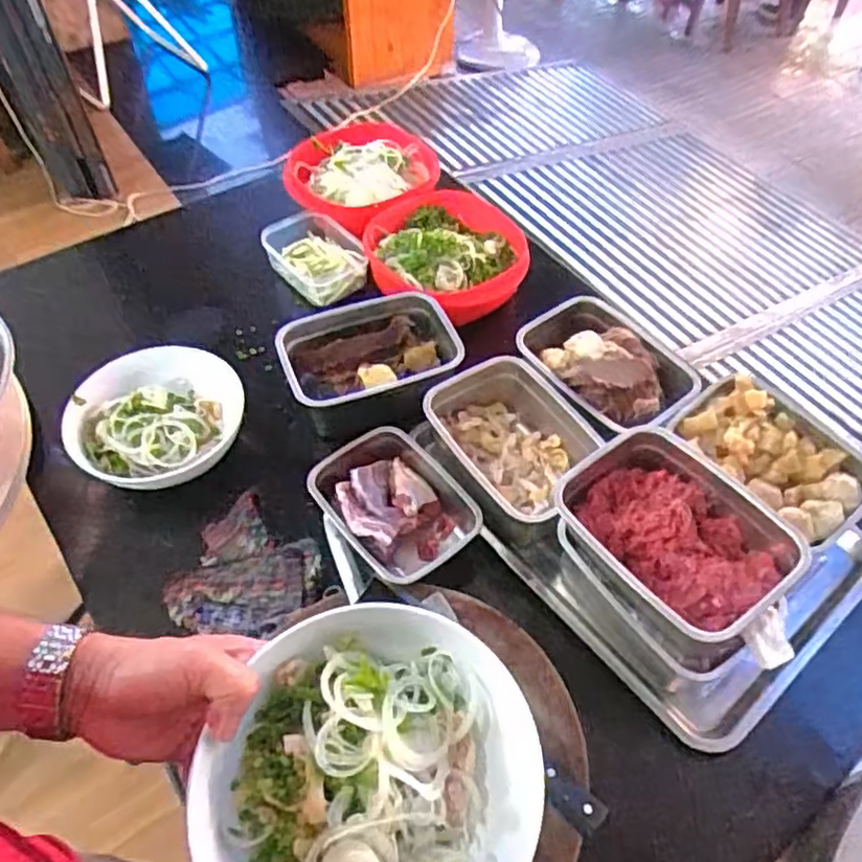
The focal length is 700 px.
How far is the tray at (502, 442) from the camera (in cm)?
84.3
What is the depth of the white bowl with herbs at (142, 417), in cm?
83.5
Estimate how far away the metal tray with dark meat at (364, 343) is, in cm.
90.3
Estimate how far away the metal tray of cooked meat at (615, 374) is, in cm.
90.0
